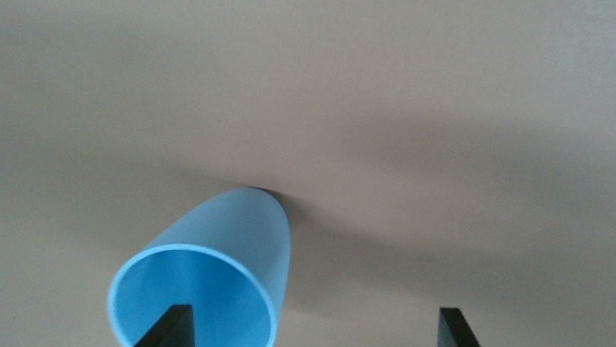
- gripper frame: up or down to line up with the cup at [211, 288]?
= down
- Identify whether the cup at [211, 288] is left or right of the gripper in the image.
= left
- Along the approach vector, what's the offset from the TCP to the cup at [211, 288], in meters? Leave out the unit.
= 0.093
